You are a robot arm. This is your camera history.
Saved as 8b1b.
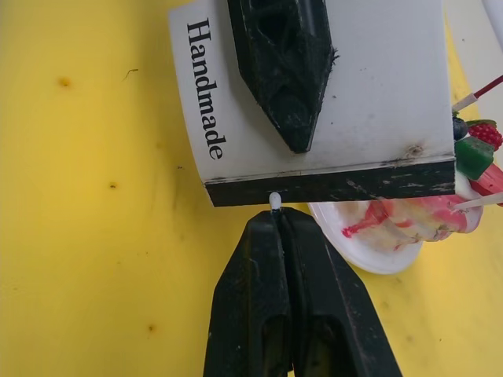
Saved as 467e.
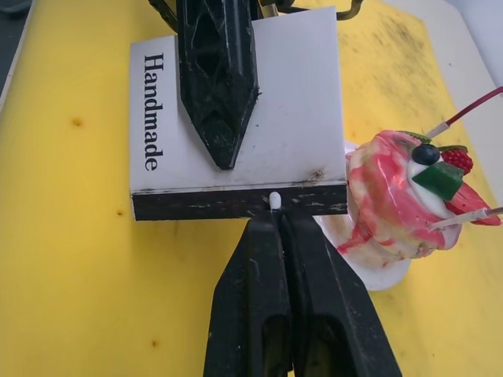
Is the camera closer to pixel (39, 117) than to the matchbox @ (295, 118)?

No.

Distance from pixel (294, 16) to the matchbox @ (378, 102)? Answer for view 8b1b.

About 3.3 centimeters.

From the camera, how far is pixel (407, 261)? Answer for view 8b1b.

About 21.3 centimeters.

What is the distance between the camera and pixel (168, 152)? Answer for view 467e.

About 12.0 centimeters.

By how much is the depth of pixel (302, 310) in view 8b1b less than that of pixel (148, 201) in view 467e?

5.7 centimeters.

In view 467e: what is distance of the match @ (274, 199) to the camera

About 10.7 centimeters.

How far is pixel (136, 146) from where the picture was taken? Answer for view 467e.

About 12.4 centimeters.

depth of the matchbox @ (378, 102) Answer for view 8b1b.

About 8.8 centimeters.

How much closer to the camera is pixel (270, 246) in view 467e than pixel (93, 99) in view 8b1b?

8.0 centimeters.

